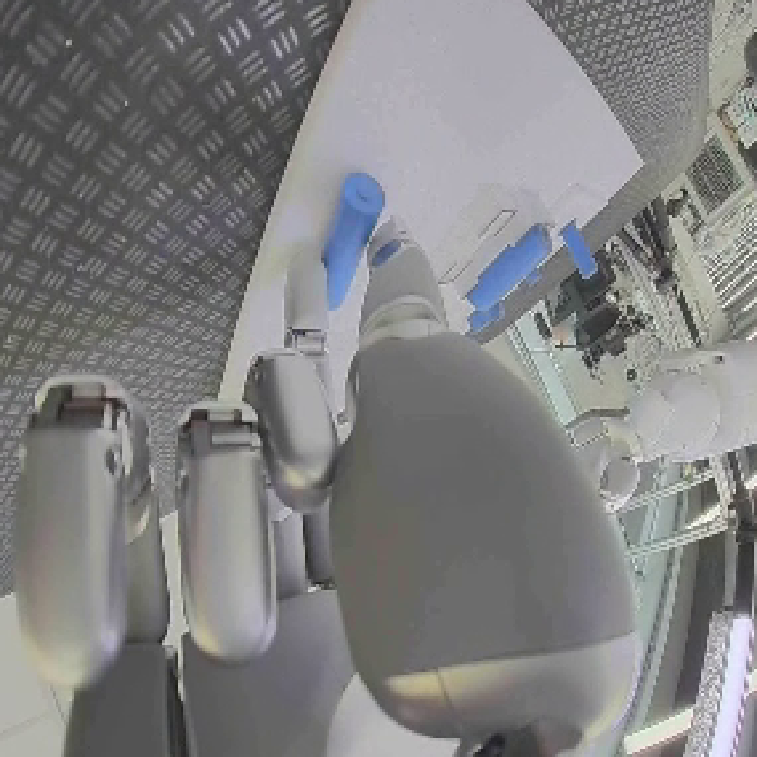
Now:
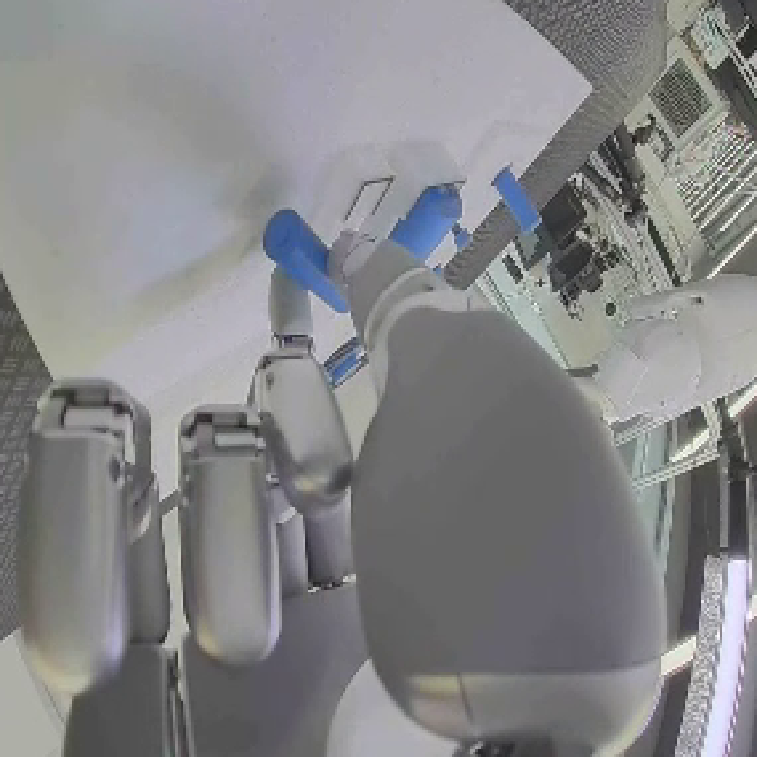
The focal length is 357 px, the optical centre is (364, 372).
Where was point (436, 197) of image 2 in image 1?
[540, 230]
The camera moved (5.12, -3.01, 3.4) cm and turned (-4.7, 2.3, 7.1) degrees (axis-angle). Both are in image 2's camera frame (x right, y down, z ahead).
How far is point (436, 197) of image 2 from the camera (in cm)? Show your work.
Match in image 1: (540, 230)
Lens distortion: too large to triangulate
Estimated depth ≈ 14.4 cm
